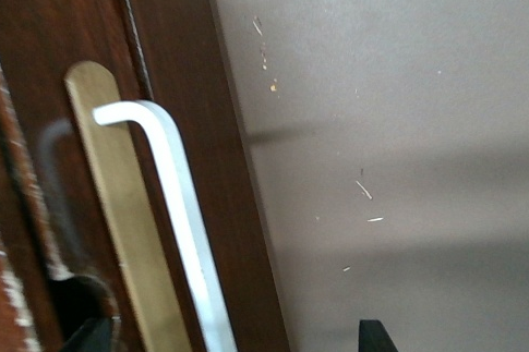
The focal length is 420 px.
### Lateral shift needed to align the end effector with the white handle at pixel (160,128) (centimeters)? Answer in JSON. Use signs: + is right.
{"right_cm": -3.1}

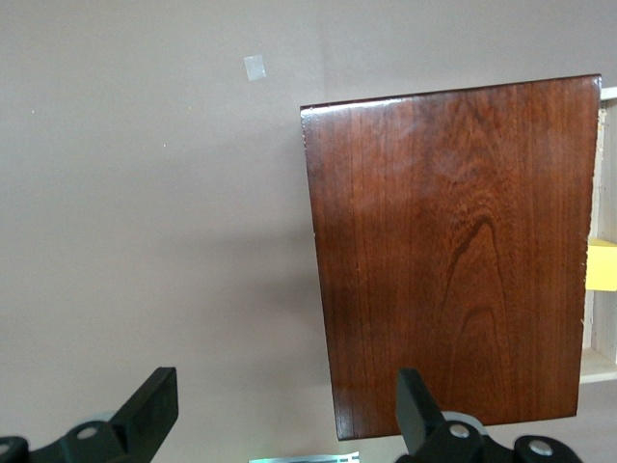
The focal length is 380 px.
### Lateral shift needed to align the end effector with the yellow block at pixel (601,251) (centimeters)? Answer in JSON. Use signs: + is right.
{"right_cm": 31.1}

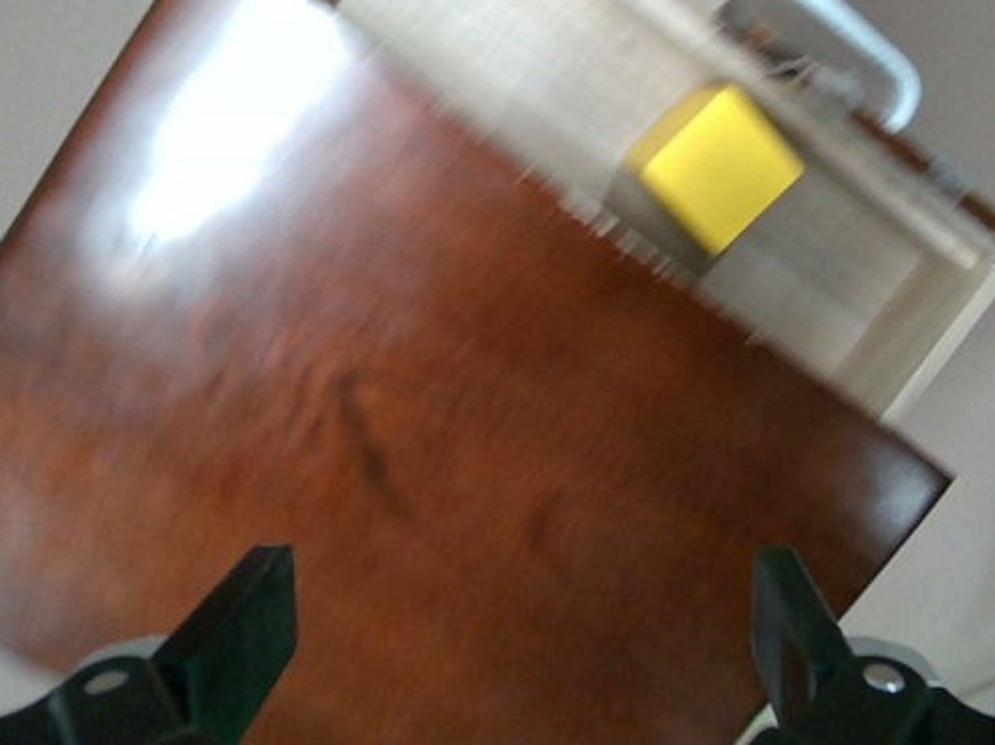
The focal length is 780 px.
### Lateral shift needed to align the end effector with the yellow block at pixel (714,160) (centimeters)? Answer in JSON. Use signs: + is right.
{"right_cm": 6.6}

